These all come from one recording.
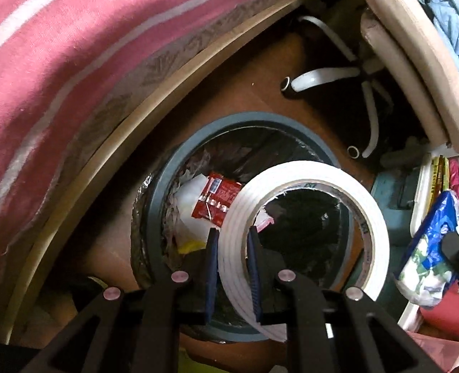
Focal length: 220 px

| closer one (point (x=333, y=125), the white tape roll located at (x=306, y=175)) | the white tape roll located at (x=306, y=175) |
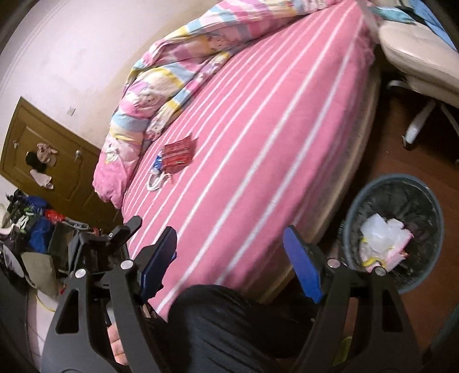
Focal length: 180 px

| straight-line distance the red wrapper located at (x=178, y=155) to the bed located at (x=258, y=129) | 0.244 m |
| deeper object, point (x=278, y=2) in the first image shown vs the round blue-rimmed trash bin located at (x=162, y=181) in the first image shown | point (x=278, y=2) in the first image shown |
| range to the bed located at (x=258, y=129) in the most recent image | 0.351 m |
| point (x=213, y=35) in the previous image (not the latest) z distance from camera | 0.254 m |
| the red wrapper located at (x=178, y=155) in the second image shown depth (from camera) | 0.480 m |
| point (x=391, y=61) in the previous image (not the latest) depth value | 0.306 m |
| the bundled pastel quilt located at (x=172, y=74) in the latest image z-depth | 0.652 m |
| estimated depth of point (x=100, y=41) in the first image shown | 0.092 m |
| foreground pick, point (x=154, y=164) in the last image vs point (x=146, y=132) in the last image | point (x=154, y=164) in the last image |
